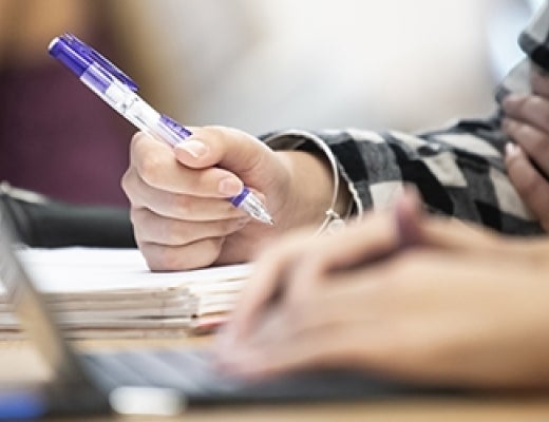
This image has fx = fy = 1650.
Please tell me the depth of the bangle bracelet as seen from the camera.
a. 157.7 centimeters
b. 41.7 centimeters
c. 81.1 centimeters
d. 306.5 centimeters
c

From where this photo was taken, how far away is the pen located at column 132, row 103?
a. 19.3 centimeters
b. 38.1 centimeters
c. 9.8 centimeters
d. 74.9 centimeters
d

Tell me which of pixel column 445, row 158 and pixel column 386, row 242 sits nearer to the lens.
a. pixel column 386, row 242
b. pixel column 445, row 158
a

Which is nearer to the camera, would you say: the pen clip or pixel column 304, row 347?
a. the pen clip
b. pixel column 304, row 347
b

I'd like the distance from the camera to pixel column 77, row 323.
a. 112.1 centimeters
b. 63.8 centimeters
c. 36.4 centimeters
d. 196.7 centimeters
b

